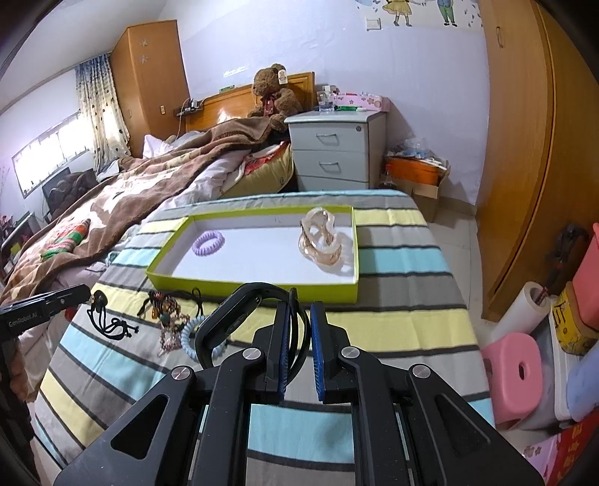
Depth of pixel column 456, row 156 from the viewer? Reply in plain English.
That's 1.028 meters.
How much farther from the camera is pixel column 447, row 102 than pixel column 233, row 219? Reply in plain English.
Looks like 0.495 meters.
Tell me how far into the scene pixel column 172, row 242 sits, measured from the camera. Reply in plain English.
About 0.331 meters.
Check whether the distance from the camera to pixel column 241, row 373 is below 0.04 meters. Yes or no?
No.
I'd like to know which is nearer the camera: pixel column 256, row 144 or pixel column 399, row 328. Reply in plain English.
Pixel column 399, row 328 is closest.
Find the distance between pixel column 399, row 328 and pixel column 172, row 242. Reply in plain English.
That's roughly 0.339 meters.
